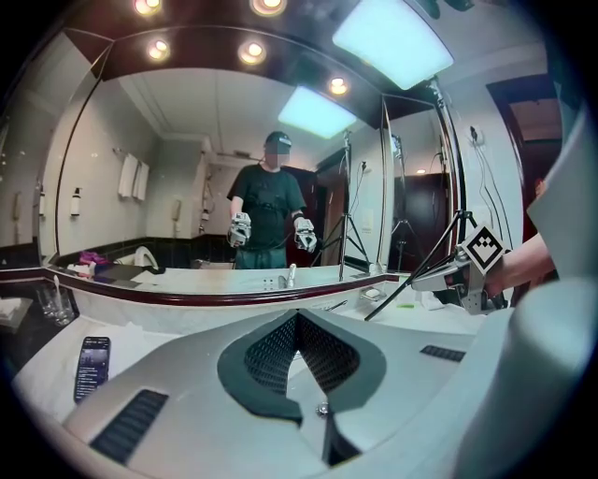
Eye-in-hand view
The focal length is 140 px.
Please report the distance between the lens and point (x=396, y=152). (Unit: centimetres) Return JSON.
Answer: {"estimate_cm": 81.2}
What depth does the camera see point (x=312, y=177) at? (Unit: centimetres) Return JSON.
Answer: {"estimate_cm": 214.8}
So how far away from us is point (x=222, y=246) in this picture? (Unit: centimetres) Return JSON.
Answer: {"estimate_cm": 226.9}
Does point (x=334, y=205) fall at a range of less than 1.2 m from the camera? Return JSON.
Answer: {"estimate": false}
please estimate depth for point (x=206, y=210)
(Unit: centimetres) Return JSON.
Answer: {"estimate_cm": 203.7}
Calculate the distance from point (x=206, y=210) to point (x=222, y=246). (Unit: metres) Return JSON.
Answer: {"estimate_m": 0.669}
